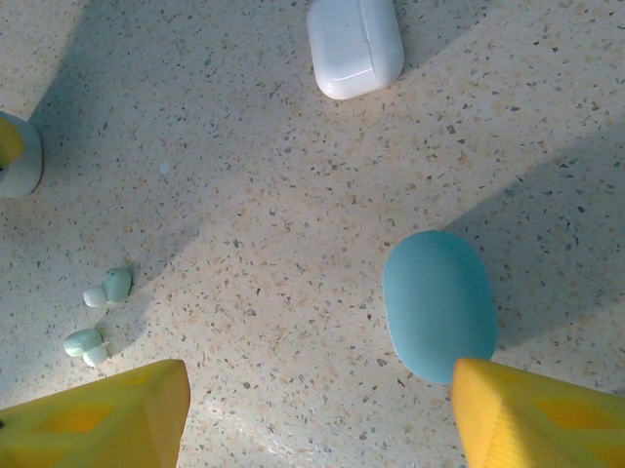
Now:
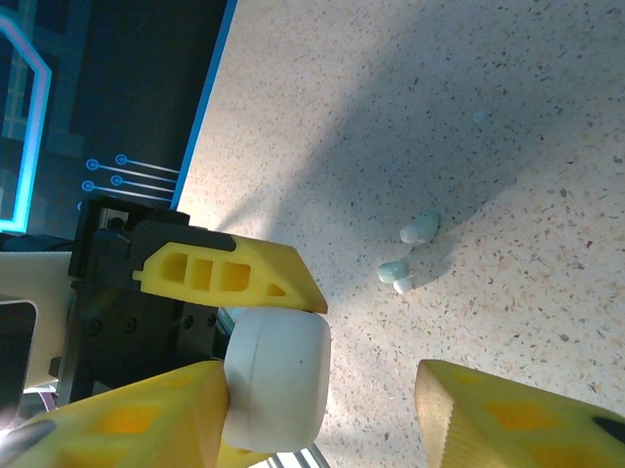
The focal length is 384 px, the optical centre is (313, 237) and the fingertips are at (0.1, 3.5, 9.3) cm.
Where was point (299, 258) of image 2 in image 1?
out of view
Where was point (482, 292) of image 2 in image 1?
[177, 351]
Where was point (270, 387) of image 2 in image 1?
out of view
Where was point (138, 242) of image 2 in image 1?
out of view
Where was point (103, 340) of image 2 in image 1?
out of view
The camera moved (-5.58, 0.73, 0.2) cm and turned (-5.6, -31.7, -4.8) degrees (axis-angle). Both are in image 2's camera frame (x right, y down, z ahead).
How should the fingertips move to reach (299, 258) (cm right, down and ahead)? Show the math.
Match in image 1: out of view, so can't triangulate
Depth ≈ 14.8 cm
Right of the camera = (x - centre x) × depth / focal length = (299 - 313) × 14.8 / 384 = -0.5 cm
Down from the camera = (y - centre y) × depth / focal length = (258 - 237) × 14.8 / 384 = 0.8 cm
From the fingertips = (right, down, depth) - fingertips = (-0.5, 0.8, 14.8) - (0.1, 3.5, 9.3) = (-0.6, -2.7, 5.5) cm
Between the fingers? no
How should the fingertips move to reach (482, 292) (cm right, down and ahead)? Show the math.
Match in image 1: (177, 351)
Lens distortion: small
Corrected for the turn = (177, 351) rotated by (5.6, 31.7, 4.8) degrees = (389, 304)
Parallax in x = 389 - 482 = -93 px
Pixels from centre = 389 - 313 = 76 px
Depth = (focal length × move right - pixels from centre × move ahead) / parallax = (384 × (-5.58) - 76 × 0.2) / (-93) = (-2142.72 - 15.2) / (-93) = -2157.92 / (-93) = 23.2 cm
Right of the camera = (x - centre x) × depth / focal length = (482 - 313) × 23.2 / 384 = 10.2 cm
Down from the camera = (y - centre y) × depth / focal length = (292 - 237) × 23.2 / 384 = 3.3 cm
From the fingertips = (right, down, depth) - fingertips = (10.2, 3.3, 23.2) - (0.1, 3.5, 9.3) = (10.1, -0.2, 13.9) cm
Between the fingers? no
